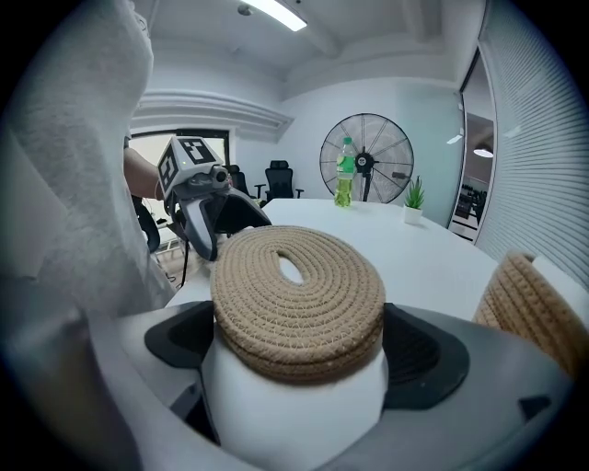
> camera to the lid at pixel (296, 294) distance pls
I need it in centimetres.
10.9 centimetres
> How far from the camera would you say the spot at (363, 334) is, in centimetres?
7.8 centimetres
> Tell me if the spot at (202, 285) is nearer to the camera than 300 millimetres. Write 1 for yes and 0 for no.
1
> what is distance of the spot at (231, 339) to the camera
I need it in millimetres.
78 millimetres
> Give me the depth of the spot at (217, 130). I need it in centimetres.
194.3 centimetres
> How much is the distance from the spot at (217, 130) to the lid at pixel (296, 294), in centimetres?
302.8 centimetres
